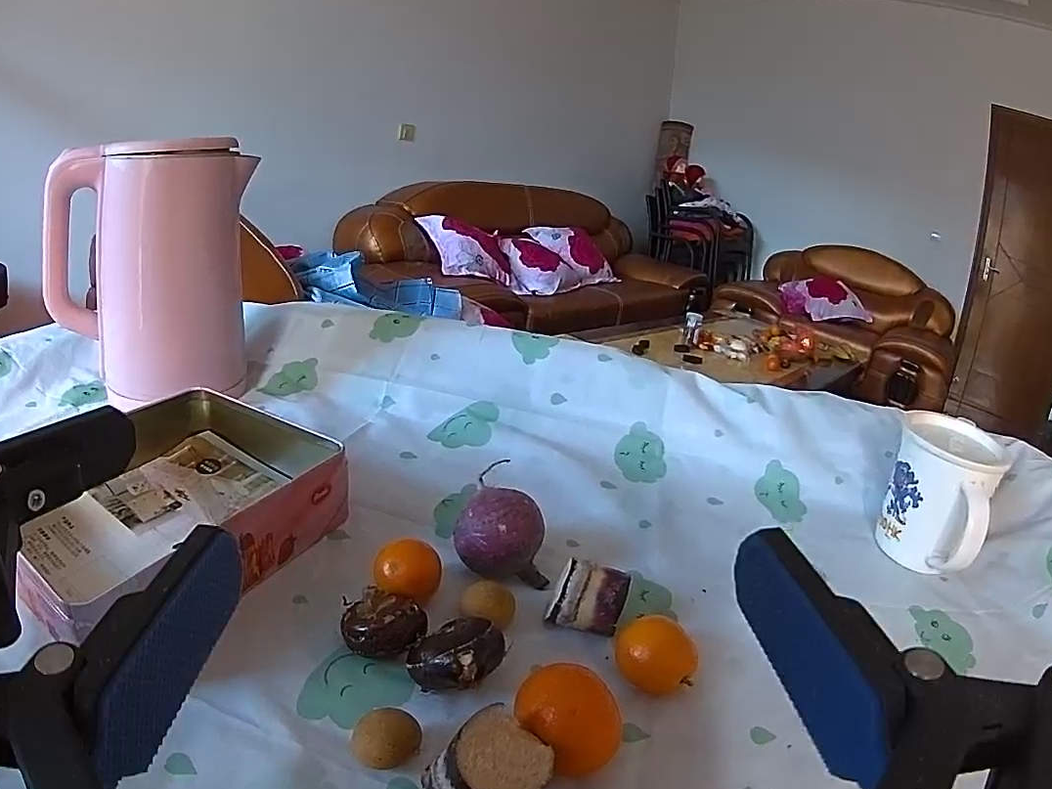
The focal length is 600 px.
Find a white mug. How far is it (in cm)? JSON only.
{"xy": [935, 507], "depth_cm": 31.9}
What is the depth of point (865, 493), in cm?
42.2
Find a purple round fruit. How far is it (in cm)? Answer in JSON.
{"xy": [500, 532], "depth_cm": 30.4}
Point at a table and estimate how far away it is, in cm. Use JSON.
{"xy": [676, 400], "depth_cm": 50.0}
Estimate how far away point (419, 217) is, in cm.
282.7
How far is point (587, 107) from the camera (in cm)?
386.1
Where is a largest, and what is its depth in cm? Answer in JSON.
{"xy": [568, 718], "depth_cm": 18.8}
